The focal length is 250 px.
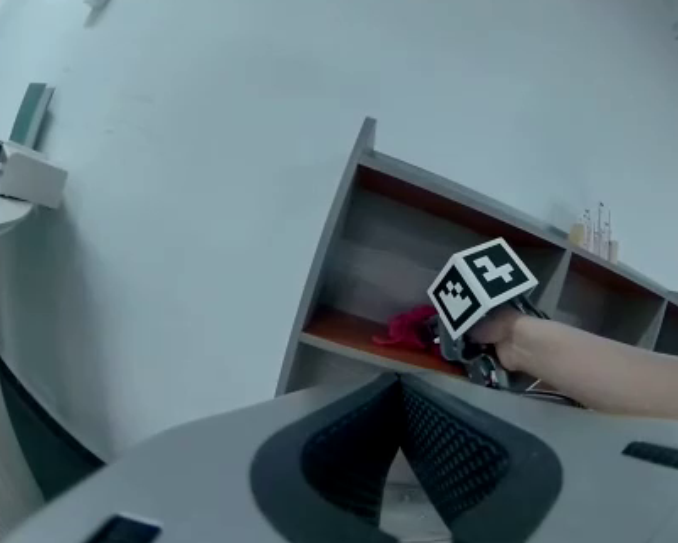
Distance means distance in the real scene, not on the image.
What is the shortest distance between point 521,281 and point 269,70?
53.0 cm

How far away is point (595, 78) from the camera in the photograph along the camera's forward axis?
313 millimetres

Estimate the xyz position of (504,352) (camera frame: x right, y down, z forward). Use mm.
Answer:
(161, 87, 216)

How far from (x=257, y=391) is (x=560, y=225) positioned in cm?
65.7

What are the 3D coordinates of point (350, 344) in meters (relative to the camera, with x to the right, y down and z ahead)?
(0.013, 0.089, 0.311)

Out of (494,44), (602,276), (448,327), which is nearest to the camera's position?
(448,327)

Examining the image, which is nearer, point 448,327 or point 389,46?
point 448,327

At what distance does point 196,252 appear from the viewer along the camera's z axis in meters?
0.44

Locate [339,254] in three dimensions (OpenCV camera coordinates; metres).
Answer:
(-0.001, -0.027, 0.410)

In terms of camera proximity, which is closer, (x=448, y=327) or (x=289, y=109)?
(x=448, y=327)

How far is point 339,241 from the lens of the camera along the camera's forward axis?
394 millimetres

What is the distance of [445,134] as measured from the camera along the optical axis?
1.241 feet

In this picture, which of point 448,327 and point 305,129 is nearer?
point 448,327

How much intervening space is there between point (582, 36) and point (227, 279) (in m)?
1.02

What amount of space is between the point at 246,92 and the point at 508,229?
1.642ft

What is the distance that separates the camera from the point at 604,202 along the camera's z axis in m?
0.35

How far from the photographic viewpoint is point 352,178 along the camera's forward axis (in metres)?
0.27

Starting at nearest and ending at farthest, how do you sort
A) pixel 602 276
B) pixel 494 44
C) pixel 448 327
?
1. pixel 448 327
2. pixel 602 276
3. pixel 494 44

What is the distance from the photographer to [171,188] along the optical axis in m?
0.44

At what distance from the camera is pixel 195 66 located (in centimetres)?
41.4

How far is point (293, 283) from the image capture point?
16.89 inches

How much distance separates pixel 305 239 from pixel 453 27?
524 mm

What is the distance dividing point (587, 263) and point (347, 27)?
1.997 ft
